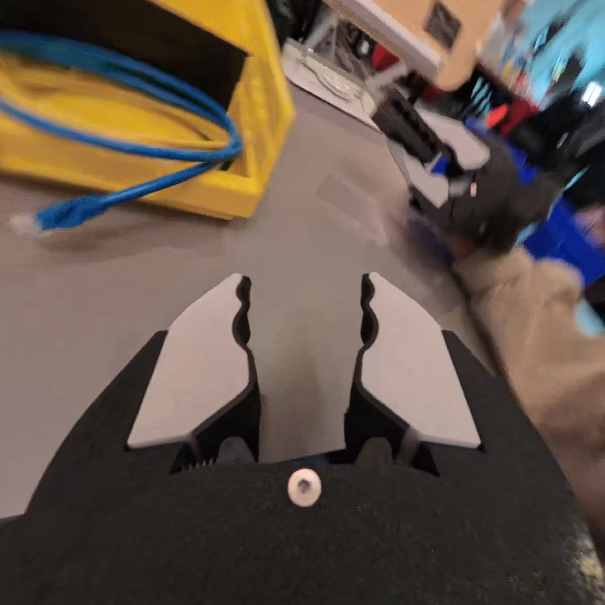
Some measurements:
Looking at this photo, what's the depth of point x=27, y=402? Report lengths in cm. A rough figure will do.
13cm or so.
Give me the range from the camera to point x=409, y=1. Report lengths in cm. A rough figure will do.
The camera is 38cm from point x=409, y=1.
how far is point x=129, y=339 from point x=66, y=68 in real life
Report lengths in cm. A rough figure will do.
Roughly 24cm.
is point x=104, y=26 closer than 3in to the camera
No.
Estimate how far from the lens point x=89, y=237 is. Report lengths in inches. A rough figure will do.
About 7in from the camera.
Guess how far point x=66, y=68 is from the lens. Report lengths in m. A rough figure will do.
0.22m from the camera.
